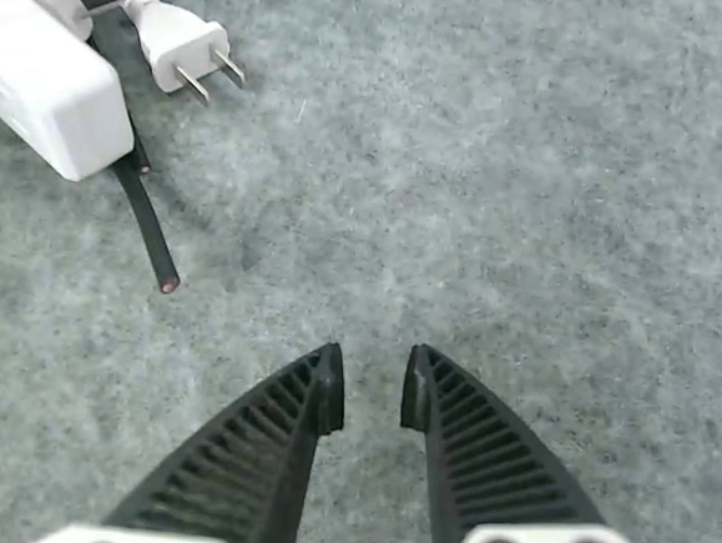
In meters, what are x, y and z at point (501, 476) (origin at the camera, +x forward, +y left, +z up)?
(0.091, -0.023, -0.033)

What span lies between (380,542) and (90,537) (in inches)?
3.76

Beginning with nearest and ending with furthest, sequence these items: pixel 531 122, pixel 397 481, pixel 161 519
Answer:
pixel 161 519 < pixel 397 481 < pixel 531 122

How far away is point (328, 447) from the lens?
157 mm

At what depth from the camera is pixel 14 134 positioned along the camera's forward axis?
169 mm

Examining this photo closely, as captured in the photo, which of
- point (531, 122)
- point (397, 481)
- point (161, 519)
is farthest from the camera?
point (531, 122)

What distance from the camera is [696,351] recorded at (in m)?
0.173

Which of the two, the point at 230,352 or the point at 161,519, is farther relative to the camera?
the point at 230,352

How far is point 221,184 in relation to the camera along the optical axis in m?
0.172

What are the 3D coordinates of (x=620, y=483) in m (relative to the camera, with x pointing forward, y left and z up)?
(0.162, -0.074, -0.061)

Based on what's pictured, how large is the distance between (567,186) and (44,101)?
0.148 m

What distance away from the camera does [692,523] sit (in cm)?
16.1

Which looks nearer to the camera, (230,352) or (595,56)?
(230,352)

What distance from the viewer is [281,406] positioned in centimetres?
11.1

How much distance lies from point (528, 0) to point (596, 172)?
6.6cm

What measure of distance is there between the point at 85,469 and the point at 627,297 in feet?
0.535

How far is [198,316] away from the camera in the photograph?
6.37 inches

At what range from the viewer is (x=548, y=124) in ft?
0.613

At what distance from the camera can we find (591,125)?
7.40 inches

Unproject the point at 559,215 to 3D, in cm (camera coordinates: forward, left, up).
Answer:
(18.0, -6.3, 1.8)

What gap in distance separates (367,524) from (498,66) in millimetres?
148

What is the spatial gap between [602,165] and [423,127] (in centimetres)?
6.1
